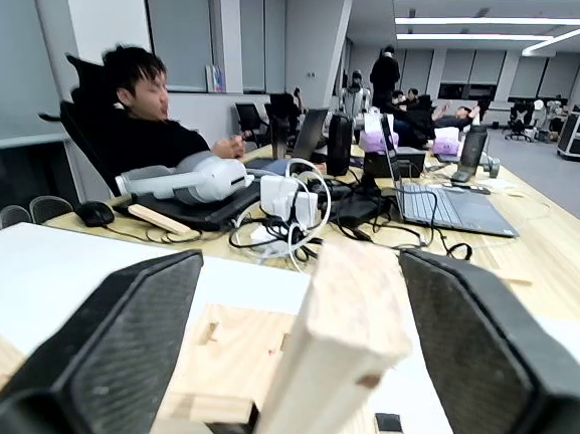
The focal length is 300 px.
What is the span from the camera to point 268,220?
59.3 cm

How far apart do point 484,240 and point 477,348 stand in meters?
0.680

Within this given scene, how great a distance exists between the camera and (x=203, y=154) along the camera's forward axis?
0.729 meters

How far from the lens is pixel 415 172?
1131mm

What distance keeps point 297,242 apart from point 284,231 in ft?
0.123

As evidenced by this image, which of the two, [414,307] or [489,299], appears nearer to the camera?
[489,299]

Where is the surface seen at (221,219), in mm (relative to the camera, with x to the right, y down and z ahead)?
(-144, 6, 648)

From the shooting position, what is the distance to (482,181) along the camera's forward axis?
3.567ft

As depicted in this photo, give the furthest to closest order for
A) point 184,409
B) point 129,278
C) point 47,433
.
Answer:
point 184,409 > point 129,278 > point 47,433

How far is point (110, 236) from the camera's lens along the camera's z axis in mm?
606

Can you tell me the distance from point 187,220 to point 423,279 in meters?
0.619

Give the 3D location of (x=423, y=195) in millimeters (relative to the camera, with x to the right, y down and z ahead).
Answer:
(388, -62, 876)

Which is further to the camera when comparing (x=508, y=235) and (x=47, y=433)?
(x=508, y=235)

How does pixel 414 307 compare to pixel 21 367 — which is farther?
pixel 414 307

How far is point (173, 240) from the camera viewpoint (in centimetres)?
59.7

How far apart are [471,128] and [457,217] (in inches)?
23.84

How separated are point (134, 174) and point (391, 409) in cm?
75.6

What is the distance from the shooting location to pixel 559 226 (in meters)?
0.707

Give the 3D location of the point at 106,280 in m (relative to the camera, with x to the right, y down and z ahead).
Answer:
(-0.042, 0.015, 0.070)

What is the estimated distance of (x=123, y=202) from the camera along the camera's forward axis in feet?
2.430

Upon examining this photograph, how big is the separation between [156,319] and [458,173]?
1.292 m

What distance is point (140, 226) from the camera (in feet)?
2.141

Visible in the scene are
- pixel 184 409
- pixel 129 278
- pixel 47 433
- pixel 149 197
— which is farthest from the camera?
pixel 149 197
